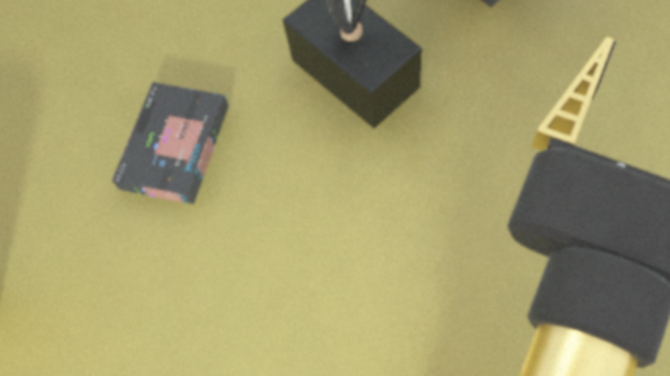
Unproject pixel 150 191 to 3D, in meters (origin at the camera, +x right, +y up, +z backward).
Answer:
(-0.177, -0.004, -0.691)

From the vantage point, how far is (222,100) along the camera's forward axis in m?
0.722

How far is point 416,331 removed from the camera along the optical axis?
0.618 meters

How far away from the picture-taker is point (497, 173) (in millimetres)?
681

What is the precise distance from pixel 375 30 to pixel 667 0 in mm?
348

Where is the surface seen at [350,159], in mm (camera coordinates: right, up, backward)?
(17, 28, -703)

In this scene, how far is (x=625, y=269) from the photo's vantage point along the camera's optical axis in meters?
0.316

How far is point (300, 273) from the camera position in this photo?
65.3 centimetres

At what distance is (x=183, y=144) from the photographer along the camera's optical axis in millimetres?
702

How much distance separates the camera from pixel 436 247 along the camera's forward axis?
0.652 metres

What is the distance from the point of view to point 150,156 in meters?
0.699

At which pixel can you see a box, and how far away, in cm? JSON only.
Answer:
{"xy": [171, 142], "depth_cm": 70.4}
